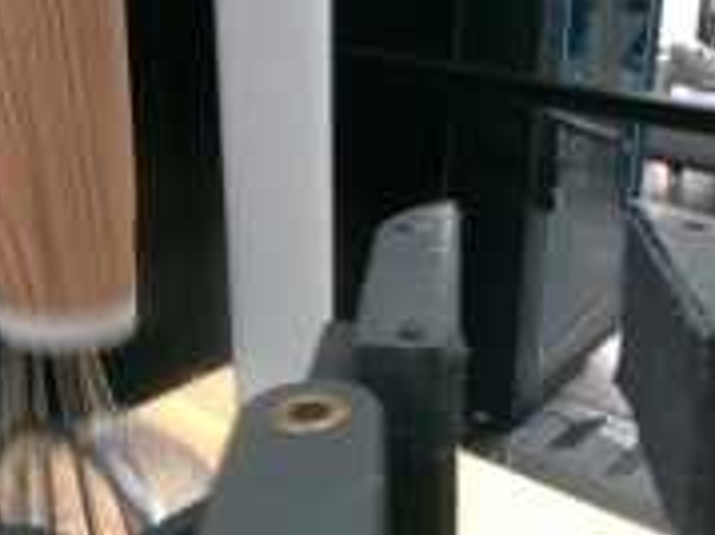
(1) Point to any pole, then give the depth in meters.
Solution: [265, 73], 0.15 m
(2) Work out how far pixel [593, 157] is from pixel [205, 397]. I need it in meters.
Solution: 1.25
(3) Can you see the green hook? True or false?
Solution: False.
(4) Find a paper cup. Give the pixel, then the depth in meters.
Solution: Can't see any paper cup.
(5) From pixel [445, 133], how far is pixel [337, 485]? I need it in meters.
Solution: 1.41
